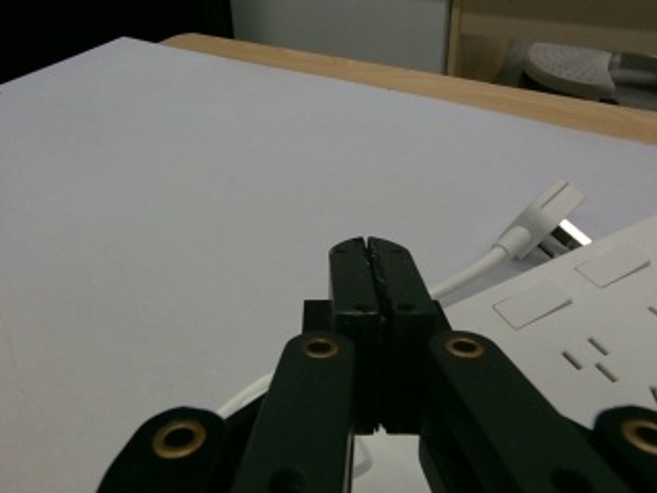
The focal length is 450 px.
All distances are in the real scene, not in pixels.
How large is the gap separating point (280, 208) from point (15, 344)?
0.513 feet

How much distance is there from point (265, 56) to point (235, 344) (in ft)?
1.395

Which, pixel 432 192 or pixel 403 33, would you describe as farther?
pixel 403 33

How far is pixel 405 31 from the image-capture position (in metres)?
1.304

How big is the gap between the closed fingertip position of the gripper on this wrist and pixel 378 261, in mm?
20

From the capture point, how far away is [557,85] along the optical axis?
151.9 centimetres

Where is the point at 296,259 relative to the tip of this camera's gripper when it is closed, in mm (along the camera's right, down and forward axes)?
(-26, 1, 133)

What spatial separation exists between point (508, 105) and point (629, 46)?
3.285 feet

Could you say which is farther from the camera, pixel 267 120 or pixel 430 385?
pixel 267 120

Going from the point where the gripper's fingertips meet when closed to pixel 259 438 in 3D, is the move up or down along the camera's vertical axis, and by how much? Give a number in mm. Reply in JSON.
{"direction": "down", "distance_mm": 17}

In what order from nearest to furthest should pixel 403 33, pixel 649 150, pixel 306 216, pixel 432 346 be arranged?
pixel 432 346 < pixel 306 216 < pixel 649 150 < pixel 403 33

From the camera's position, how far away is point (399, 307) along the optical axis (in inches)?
3.05

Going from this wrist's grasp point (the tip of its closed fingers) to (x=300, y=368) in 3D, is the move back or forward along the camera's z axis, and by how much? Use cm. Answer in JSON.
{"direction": "back", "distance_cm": 4.7}

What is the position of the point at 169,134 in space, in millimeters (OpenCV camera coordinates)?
(-132, -93, 370)

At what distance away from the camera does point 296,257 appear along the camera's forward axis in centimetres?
24.6

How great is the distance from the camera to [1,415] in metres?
0.190

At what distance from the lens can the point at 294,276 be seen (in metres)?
0.236

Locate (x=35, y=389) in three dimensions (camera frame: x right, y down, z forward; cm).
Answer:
(-13.1, 6.4, 19.8)

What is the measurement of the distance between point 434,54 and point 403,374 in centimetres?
139.5

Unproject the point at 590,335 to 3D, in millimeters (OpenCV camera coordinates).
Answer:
(97, 33, 165)

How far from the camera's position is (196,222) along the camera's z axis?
27.7 centimetres

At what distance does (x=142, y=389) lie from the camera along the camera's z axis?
0.193 metres

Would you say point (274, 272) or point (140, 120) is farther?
point (140, 120)

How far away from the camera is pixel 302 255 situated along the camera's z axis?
0.247m

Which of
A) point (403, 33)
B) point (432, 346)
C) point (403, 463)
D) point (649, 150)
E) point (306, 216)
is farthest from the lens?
point (403, 33)

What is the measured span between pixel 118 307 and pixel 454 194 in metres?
0.203

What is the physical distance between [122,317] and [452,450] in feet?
0.661
